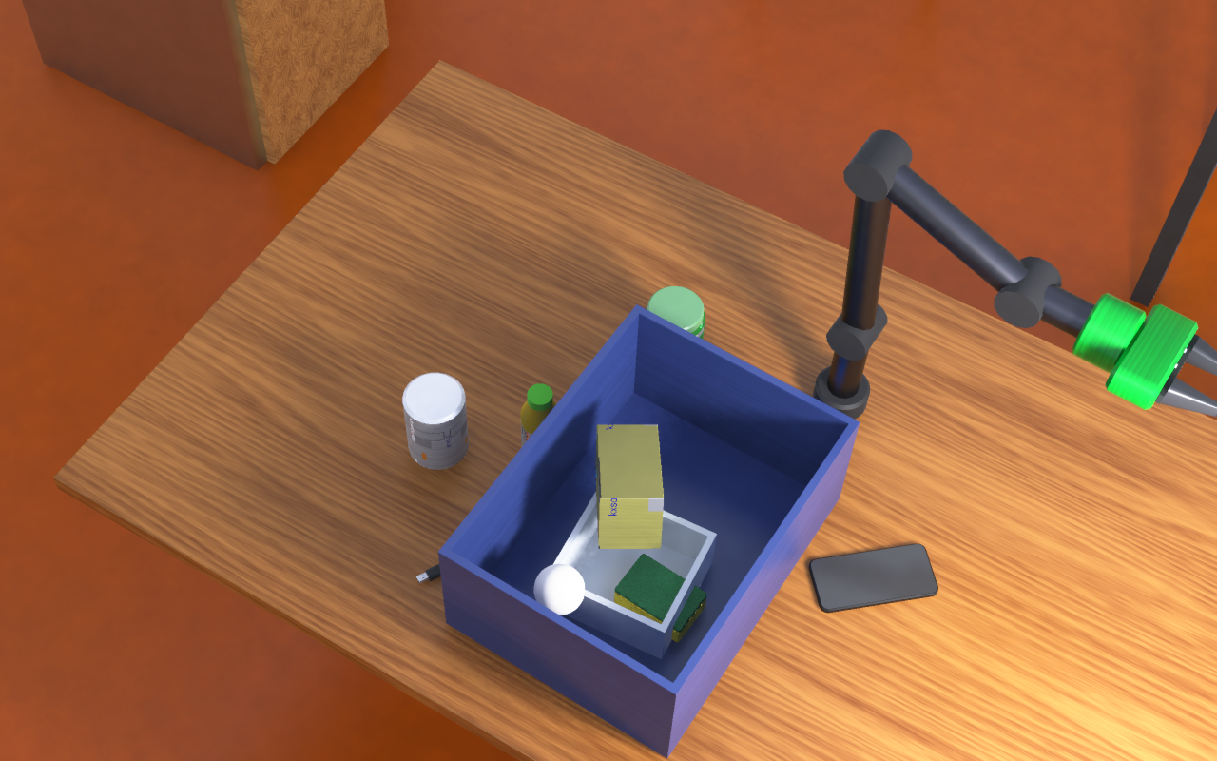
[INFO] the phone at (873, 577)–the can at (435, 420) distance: 0.5 m.
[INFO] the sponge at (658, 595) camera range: 2.0 m.
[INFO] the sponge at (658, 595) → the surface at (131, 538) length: 1.2 m.
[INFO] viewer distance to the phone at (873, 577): 2.0 m.
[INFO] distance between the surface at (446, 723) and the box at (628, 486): 0.9 m.
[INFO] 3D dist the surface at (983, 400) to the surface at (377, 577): 0.8 m.
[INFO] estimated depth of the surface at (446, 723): 2.6 m.
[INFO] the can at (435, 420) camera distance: 2.0 m.
